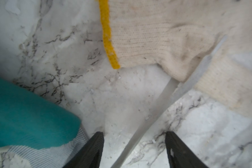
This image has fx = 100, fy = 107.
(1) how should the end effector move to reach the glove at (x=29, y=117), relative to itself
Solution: 8.2 centimetres left; 3.2 centimetres up; 0.7 centimetres back
